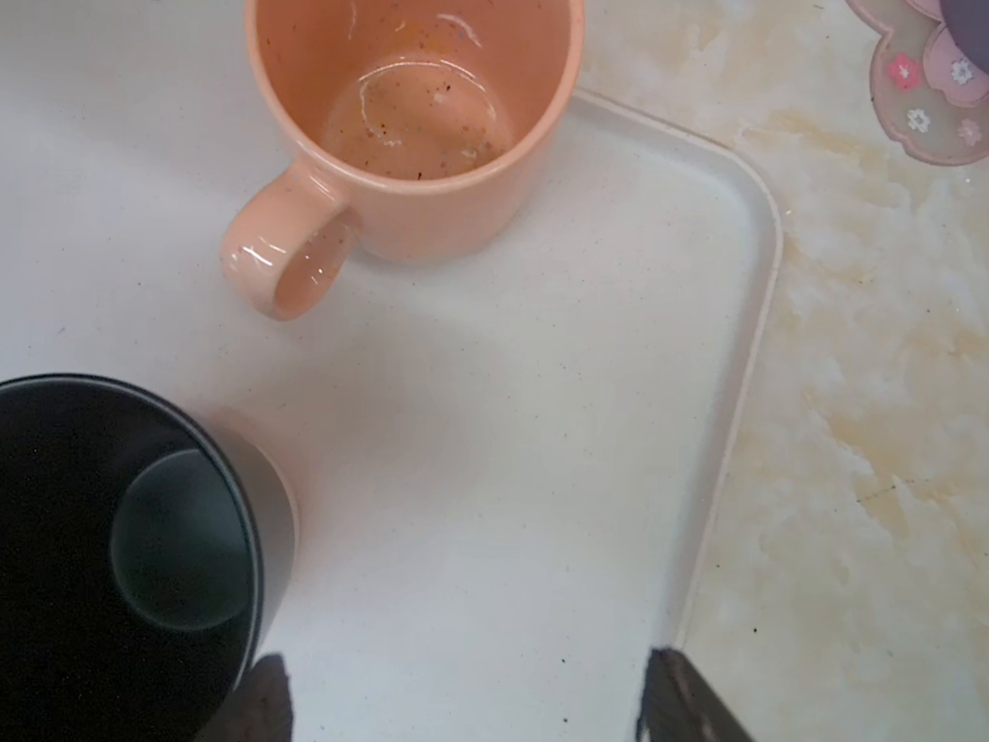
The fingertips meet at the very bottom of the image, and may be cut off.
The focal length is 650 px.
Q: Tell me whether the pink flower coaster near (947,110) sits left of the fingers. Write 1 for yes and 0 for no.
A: 0
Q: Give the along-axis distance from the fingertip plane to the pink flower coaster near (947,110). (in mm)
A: ~233 millimeters.
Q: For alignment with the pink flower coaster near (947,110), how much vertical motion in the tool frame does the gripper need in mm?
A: Up by 39 millimeters.
